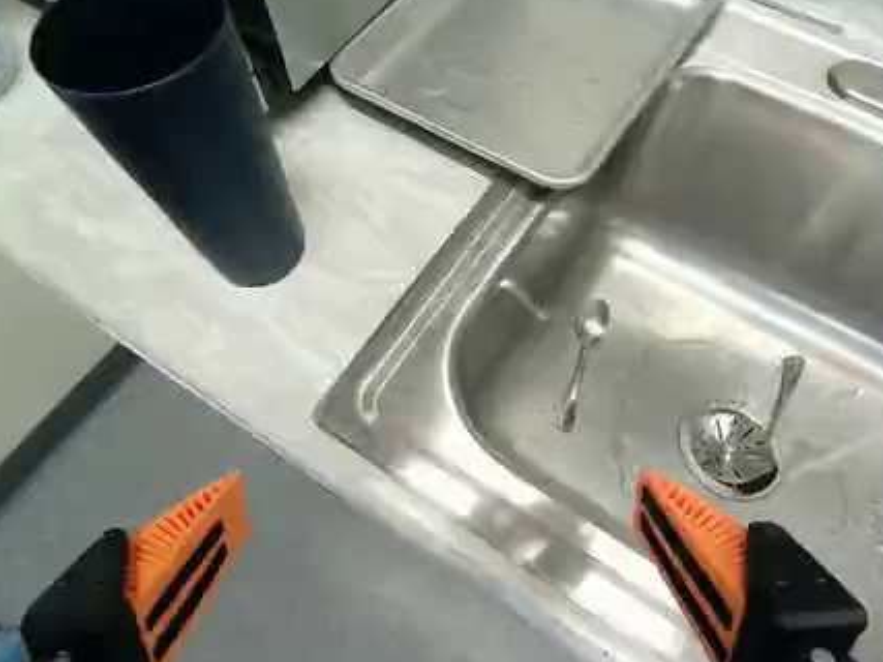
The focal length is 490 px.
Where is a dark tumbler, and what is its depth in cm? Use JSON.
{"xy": [176, 110], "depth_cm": 21.2}
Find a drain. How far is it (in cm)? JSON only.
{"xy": [728, 456], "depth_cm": 52.3}
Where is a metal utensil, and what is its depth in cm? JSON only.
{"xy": [780, 398], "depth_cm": 53.8}
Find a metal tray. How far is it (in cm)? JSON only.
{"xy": [534, 40], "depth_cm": 44.0}
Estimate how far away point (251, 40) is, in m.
0.33
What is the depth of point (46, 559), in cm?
102.1
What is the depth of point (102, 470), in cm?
109.2
